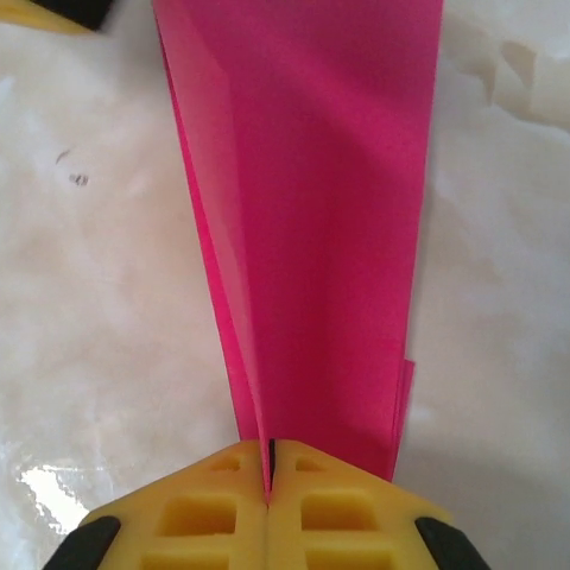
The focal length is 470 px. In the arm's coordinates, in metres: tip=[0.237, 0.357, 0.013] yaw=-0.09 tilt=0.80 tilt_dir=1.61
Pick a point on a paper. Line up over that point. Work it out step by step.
Paper: at (303, 214)
Where the gripper would land: (273, 466)
Error right in the picture ≈ 0.009 m
Error up in the picture ≈ 0.056 m
Picture right, in the arm's axes = (cos(yaw), sin(yaw)) = (cos(-0.09), sin(-0.09)) = (0.996, -0.090)
Picture up, in the arm's axes = (-sin(yaw), cos(yaw)) = (0.090, 0.996)
Move = error right × picture right + error up × picture up = 0.009 × (0.996, -0.090) + 0.056 × (0.090, 0.996) = (0.014, 0.055) m
New position = tip + move = (0.237, 0.357) + (0.014, 0.055) = (0.251, 0.412) m
Length of the move = √(0.014² + 0.055²) = 0.057 m
Already lined up (within 0.02 m)? 0.057 ≥ 0.02, so no
